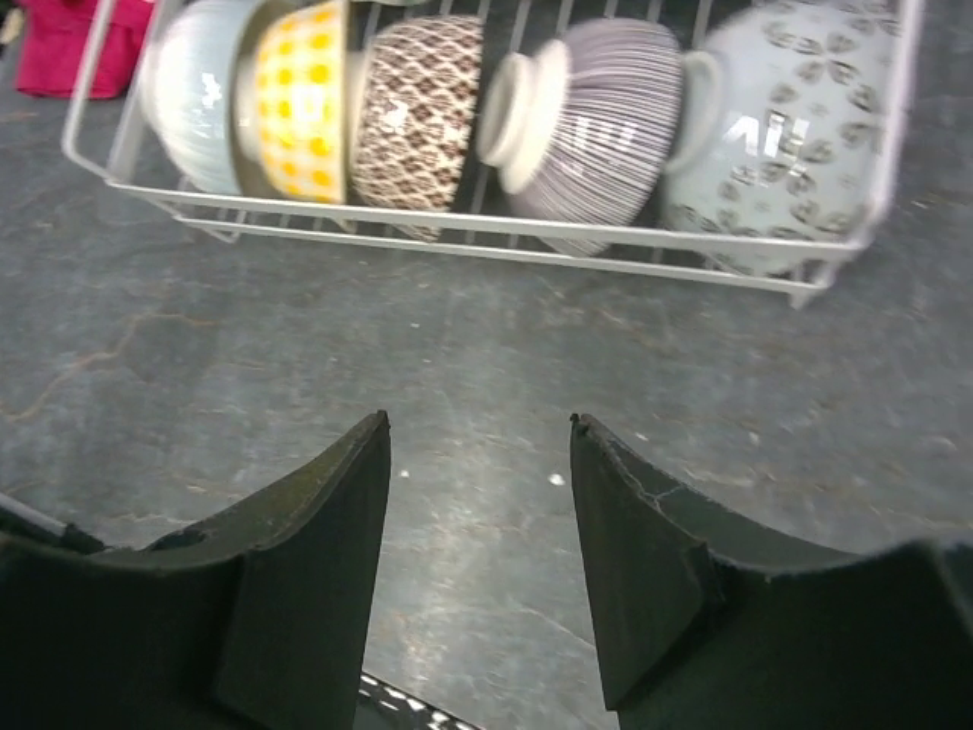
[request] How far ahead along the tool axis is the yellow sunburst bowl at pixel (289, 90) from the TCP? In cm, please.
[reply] 19.4
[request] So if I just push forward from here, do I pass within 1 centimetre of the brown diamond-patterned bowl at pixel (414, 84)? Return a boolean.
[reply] false
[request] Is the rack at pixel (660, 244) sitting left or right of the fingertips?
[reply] right
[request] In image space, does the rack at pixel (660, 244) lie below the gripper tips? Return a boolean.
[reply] false
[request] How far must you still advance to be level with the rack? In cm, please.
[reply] 11.8
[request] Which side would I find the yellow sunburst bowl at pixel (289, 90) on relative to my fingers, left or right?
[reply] left
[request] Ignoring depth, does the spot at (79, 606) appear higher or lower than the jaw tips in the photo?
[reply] lower
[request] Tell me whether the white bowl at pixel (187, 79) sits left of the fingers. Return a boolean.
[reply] true
